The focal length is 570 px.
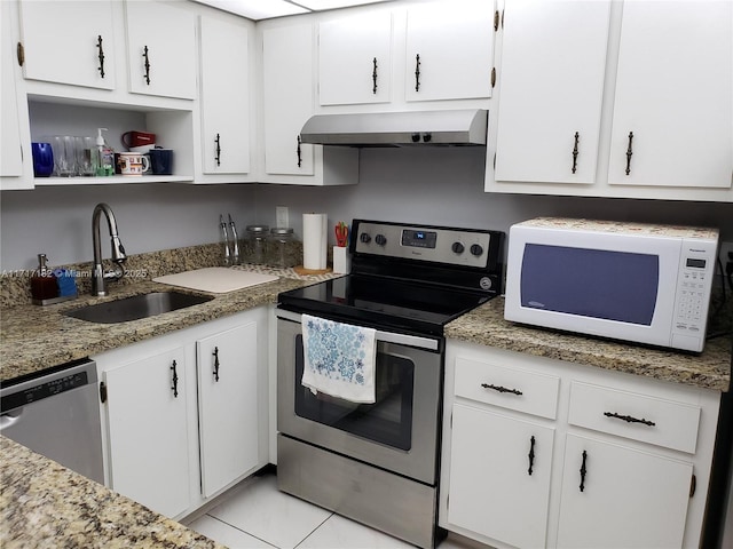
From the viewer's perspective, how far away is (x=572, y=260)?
1833mm

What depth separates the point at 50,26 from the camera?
6.09ft

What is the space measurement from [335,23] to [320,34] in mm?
88

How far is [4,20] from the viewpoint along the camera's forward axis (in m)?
1.74

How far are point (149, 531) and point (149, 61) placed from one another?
1931mm

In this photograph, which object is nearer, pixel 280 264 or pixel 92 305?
pixel 92 305

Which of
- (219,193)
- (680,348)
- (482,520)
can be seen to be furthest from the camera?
(219,193)

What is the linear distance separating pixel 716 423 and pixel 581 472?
426 mm

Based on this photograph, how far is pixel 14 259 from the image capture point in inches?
84.6

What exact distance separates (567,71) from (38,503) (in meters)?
1.94

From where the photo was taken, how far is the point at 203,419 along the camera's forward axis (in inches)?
86.0

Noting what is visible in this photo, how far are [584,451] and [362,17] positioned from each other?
1870 millimetres

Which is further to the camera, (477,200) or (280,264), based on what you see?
(280,264)

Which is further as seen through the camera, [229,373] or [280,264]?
[280,264]

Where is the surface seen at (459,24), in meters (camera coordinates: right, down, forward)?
(0.35, -0.95, 2.16)

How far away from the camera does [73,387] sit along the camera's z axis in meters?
1.69

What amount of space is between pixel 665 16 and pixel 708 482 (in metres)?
1.42

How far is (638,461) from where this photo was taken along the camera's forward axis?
172 cm

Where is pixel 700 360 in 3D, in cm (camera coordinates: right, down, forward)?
(98, 25, 167)

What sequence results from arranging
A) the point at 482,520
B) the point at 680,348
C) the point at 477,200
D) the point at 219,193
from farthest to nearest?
the point at 219,193 → the point at 477,200 → the point at 482,520 → the point at 680,348

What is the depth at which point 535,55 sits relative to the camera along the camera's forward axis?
2.02m

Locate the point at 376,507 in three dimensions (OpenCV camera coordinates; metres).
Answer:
(0.04, 0.92, 2.24)

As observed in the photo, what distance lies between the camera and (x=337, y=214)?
2943mm
